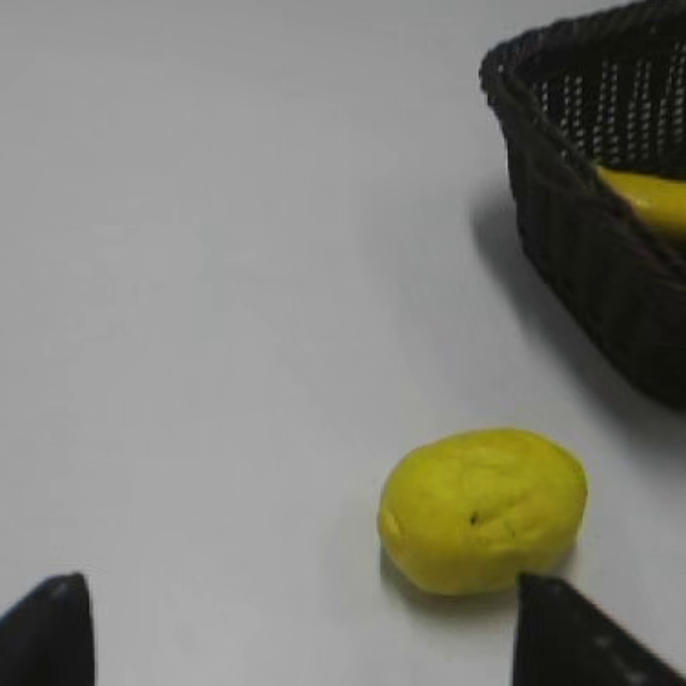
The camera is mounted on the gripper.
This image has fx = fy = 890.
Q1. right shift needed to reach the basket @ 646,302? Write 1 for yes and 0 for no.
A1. 1

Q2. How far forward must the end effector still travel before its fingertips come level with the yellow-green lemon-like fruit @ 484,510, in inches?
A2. 7.5

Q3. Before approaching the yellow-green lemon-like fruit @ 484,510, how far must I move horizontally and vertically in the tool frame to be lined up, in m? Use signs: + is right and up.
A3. 0.068, -0.077

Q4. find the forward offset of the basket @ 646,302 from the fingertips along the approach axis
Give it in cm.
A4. 25.4

